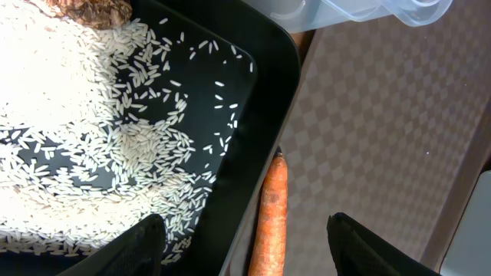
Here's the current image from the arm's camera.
how far sideways is the carrot located at (266,264) from the tool tip
Answer:
0.015m to the right
Find: distance between gripper tips and the black tray located at (229,18).
Answer:
roughly 0.114m
To point directly at the carrot located at (266,264), which way does the arm need to shift in the wrist camera view, upward or downward?
Answer:
down
What's the depth of the carrot located at (266,264) in this frame?
Answer:
roughly 0.189m
